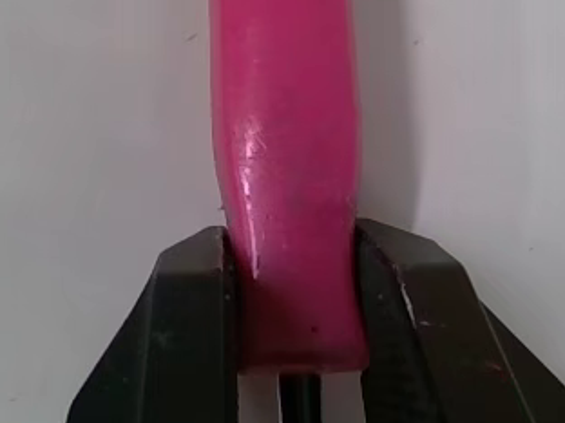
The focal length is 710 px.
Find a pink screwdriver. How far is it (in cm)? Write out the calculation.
Location: (287, 120)
Endpoints: (225, 210), (354, 205)
Apparent size = √((354 − 225)² + (210 − 205)²) = 129 px
Real size ≈ 1.7 cm
Distance = focal length × real size / apparent size = 710 × 1.7 / 129 = 9.4 cm
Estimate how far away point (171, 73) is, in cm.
10.9
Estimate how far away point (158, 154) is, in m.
0.10
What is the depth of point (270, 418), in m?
0.09
